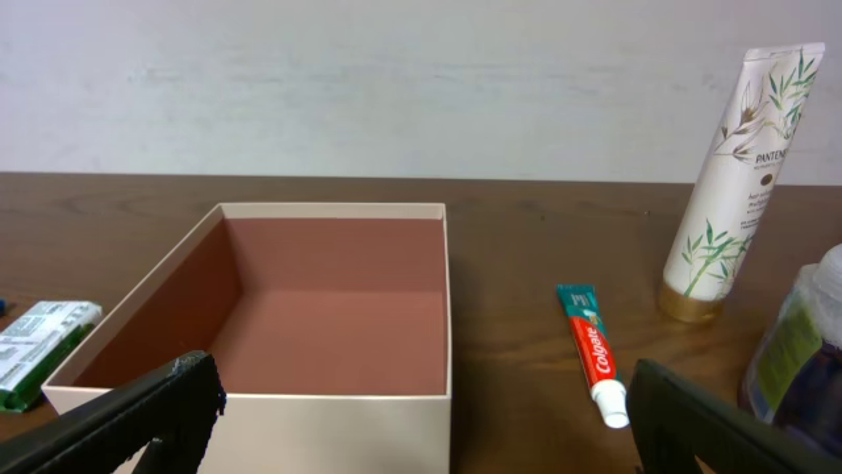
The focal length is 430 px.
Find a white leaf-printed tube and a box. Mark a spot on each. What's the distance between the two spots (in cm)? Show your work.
White leaf-printed tube: pixel (753, 137), depth ≈ 27.5 cm
Box: pixel (296, 287), depth ≈ 39.5 cm
Gap in the image plane ≈ 34.8 cm
Depth gap = 39.5 - 27.5 = 12.0 cm
Straight-line distance = √(gap in the image plane² + depth gap²) = √(34.8² + 12.0²) = 36.8 cm
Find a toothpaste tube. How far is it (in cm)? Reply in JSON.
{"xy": [576, 295], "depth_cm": 37.3}
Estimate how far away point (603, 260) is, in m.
0.438
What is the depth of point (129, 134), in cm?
61.8
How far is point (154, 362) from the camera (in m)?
0.271
